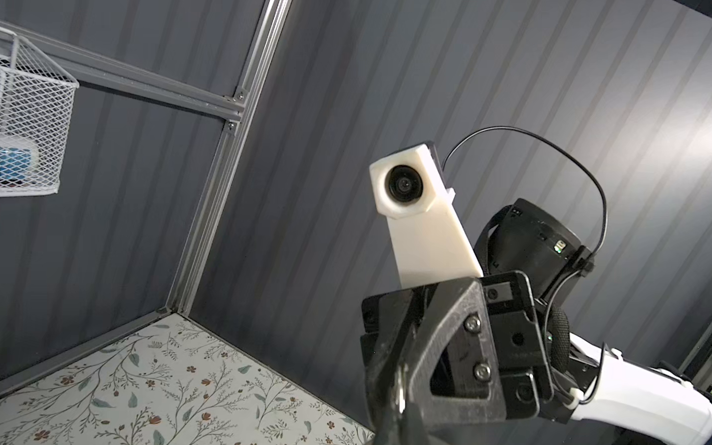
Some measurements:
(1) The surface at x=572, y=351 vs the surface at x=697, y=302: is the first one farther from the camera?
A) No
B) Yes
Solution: A
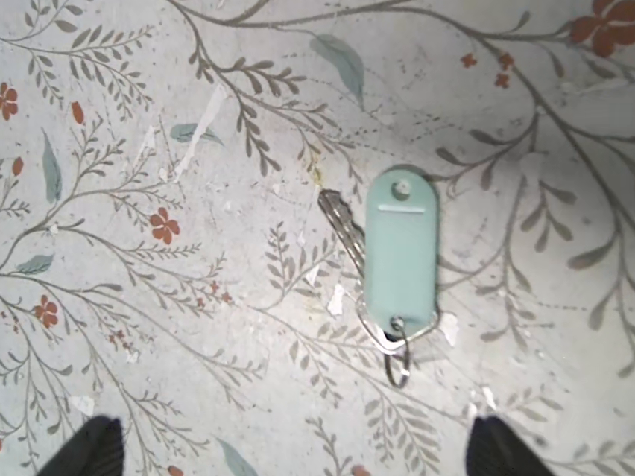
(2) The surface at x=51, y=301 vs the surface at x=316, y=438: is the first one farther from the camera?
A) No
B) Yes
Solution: B
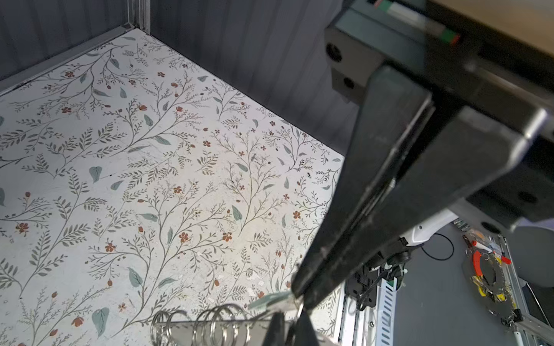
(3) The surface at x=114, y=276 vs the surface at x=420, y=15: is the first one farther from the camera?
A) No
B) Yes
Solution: B
